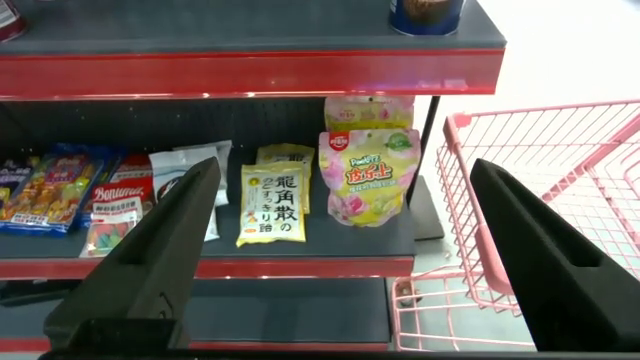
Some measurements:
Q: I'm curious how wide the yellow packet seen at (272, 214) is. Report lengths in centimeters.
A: 12.2 centimeters
